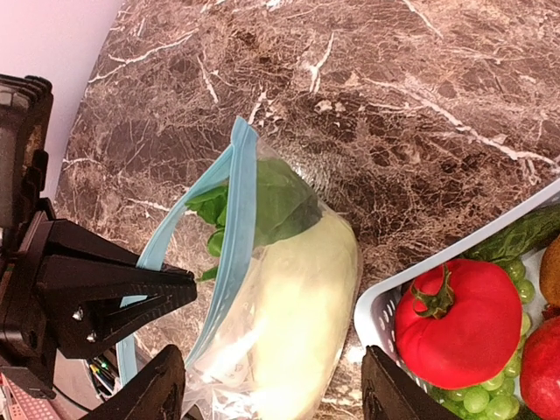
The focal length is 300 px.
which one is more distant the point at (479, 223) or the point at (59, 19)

the point at (59, 19)

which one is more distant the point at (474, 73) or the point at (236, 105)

the point at (236, 105)

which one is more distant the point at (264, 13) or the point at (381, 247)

the point at (264, 13)

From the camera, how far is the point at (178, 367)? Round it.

3 inches

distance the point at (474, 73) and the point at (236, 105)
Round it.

9 inches

